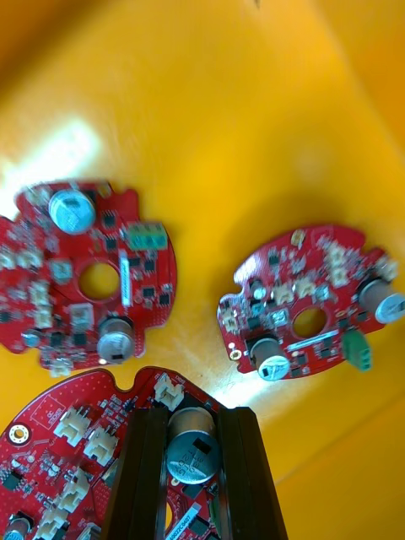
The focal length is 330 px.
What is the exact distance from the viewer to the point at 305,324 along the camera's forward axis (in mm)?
174

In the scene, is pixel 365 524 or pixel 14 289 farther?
pixel 365 524

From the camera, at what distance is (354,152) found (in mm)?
159

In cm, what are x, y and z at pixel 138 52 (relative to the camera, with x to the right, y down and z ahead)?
(-2.3, -8.8, 13.8)

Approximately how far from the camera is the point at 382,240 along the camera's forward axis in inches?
6.80

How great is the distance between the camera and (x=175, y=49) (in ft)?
0.457

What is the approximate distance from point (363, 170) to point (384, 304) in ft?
0.214

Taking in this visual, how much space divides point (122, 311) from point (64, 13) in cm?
12.8

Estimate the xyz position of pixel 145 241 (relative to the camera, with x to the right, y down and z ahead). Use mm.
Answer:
(-21, -9, 144)

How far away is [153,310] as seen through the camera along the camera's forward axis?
0.167m

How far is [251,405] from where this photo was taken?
19.3 cm

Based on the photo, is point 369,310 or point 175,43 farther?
point 369,310

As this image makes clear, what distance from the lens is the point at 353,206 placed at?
16.6 centimetres

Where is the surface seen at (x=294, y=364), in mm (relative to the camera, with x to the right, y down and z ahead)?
(55, 56, 182)

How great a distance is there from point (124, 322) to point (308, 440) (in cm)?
14.1

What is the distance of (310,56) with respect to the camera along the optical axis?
14.5cm

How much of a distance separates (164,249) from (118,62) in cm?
8.2

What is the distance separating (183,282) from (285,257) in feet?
0.168

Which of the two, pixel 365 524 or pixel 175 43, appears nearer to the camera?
pixel 175 43

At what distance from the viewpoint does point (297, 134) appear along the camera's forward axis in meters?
0.154
